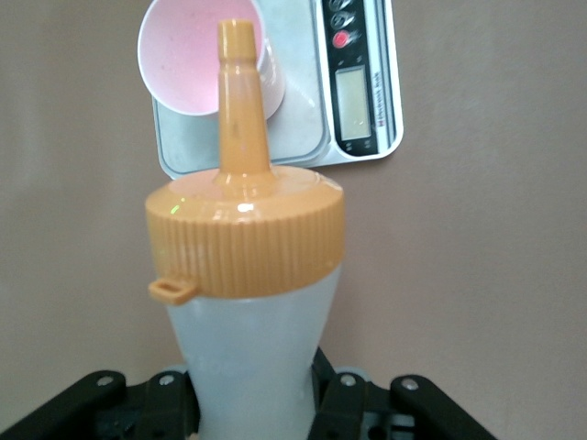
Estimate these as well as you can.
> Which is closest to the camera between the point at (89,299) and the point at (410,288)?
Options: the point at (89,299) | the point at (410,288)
the point at (410,288)
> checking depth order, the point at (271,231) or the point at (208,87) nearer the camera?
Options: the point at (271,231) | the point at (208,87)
the point at (271,231)
